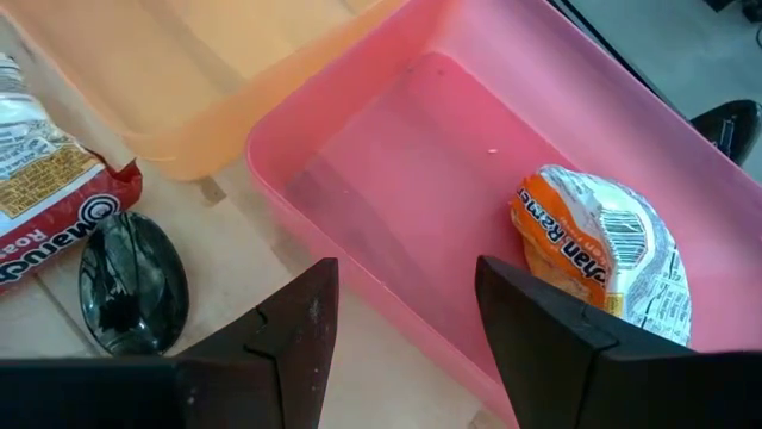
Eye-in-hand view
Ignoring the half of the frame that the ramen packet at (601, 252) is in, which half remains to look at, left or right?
left
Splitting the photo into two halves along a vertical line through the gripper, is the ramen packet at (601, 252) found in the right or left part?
right
